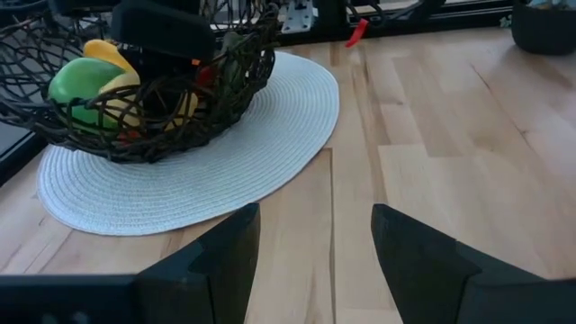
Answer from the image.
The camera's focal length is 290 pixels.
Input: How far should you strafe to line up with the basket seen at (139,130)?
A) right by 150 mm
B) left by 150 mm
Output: B) left by 150 mm
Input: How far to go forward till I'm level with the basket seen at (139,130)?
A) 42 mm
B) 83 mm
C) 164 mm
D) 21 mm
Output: C) 164 mm
